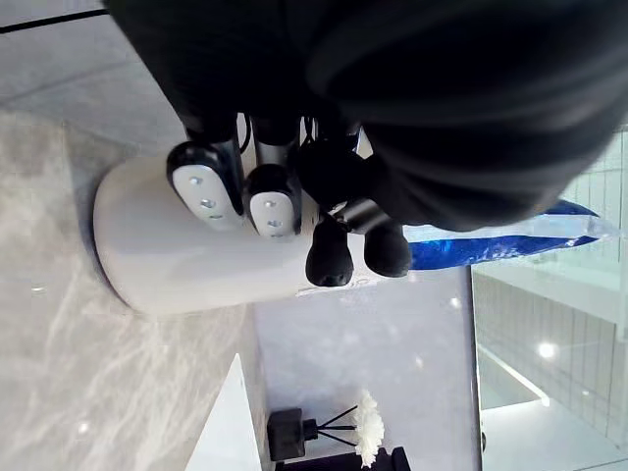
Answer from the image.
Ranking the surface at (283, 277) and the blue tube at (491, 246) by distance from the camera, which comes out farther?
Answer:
blue tube at (491, 246)
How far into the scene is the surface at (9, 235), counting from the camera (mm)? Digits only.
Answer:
100
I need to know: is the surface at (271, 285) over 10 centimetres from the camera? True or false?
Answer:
true
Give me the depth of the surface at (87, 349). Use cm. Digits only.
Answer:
12.1
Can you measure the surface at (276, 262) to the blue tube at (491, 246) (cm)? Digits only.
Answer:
11.6
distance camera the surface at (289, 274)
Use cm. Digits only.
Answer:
14.0
